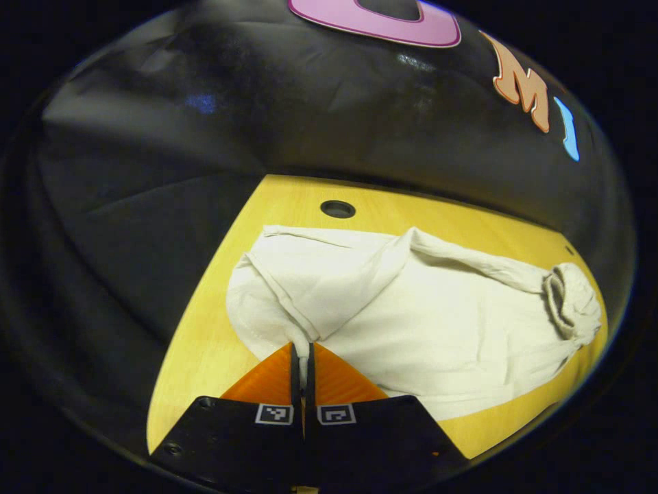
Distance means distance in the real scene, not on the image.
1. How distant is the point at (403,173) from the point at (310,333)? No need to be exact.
About 34 centimeters apart.
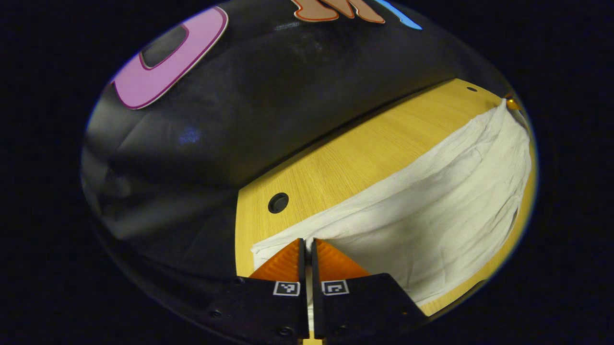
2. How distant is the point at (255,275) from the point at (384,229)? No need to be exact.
About 12 centimeters apart.
